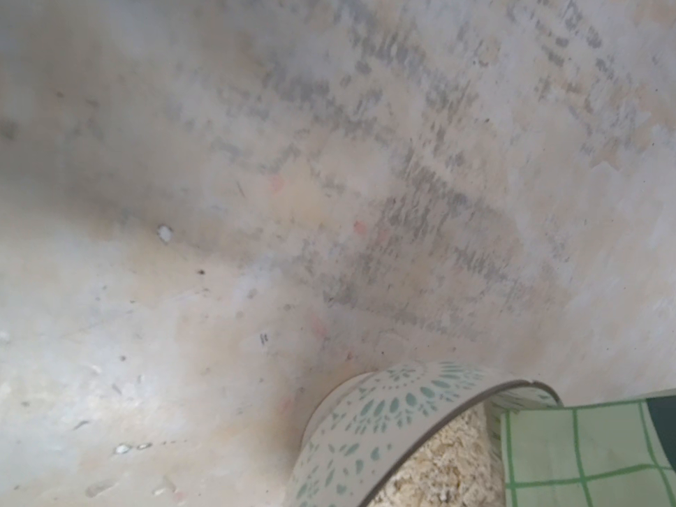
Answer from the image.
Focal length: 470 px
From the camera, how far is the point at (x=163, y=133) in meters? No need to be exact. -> 0.12 meters
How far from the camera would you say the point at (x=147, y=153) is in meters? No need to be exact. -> 0.12 meters
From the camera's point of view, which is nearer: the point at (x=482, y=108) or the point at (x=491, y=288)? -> the point at (x=482, y=108)
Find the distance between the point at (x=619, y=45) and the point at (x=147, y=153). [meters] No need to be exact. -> 0.19 meters
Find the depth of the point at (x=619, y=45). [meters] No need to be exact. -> 0.20 meters
